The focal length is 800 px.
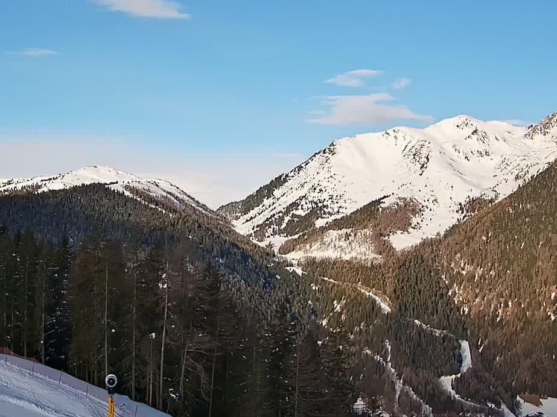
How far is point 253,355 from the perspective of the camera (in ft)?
144

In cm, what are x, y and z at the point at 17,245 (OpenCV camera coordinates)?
(-1811, 258, 5514)

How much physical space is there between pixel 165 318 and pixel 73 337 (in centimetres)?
787

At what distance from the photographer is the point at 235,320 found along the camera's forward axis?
49.0 m

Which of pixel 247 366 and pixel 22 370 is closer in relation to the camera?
pixel 22 370

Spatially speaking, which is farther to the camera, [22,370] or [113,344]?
[113,344]

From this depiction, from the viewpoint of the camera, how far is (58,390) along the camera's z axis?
115 feet

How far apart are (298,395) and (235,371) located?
19.0ft

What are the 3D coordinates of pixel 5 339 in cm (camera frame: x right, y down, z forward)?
(-1754, 842, 5094)

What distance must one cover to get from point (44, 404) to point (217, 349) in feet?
56.7

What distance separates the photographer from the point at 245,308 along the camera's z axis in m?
76.4

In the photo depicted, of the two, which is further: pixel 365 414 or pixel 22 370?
pixel 365 414

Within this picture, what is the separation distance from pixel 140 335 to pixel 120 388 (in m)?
3.57

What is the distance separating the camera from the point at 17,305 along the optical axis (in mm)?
50582

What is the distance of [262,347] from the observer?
4494 cm

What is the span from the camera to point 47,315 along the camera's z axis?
165ft

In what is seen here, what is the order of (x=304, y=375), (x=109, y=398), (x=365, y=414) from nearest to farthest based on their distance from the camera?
(x=109, y=398) → (x=304, y=375) → (x=365, y=414)

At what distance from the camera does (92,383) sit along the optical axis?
4741 cm

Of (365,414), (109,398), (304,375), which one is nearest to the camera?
(109,398)

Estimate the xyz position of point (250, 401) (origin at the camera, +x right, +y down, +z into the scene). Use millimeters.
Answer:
(-1463, 10085, 41614)

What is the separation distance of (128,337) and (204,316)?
14.9ft

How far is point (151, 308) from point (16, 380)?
1118cm

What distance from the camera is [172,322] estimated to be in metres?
44.6
